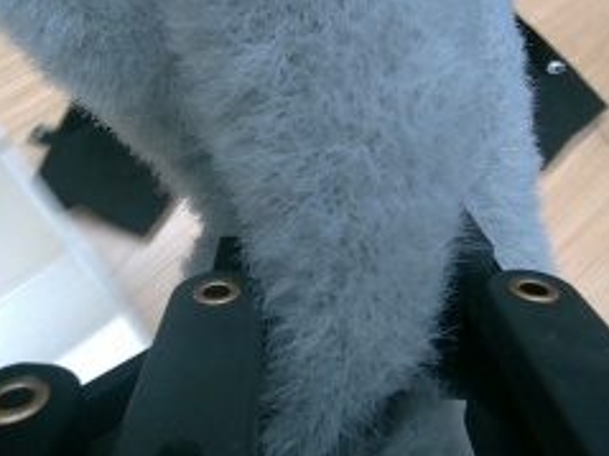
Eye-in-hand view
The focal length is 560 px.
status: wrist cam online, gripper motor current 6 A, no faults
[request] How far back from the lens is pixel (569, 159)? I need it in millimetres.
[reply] 428 mm
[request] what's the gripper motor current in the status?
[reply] 6 A
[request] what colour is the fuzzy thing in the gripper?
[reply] bluish grey
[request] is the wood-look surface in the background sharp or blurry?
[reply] a bit blurry
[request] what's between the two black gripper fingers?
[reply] a fuzzy, plush-looking item
